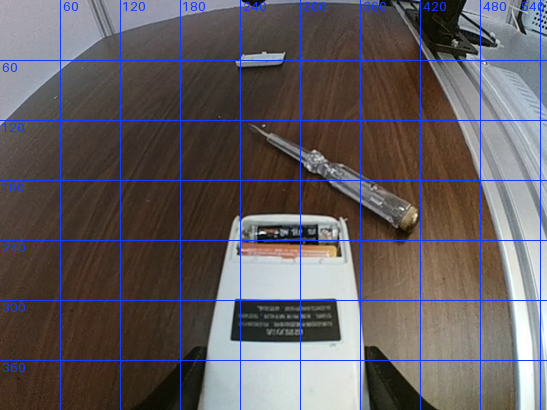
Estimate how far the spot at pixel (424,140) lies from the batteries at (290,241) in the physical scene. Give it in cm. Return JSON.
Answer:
{"result_cm": 12.9}
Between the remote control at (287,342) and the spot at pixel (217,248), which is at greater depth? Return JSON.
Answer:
{"result": "spot at pixel (217,248)"}
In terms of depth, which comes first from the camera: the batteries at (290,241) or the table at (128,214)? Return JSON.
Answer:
{"result": "batteries"}
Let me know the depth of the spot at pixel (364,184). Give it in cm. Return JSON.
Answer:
{"result_cm": 15.3}
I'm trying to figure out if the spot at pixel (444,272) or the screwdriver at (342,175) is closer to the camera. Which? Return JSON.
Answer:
{"result": "spot at pixel (444,272)"}
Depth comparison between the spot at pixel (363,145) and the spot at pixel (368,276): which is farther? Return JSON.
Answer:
{"result": "spot at pixel (363,145)"}
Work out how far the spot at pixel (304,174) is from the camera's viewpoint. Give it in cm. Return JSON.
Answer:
{"result_cm": 17.3}
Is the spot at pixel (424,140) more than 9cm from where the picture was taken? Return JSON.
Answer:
{"result": true}
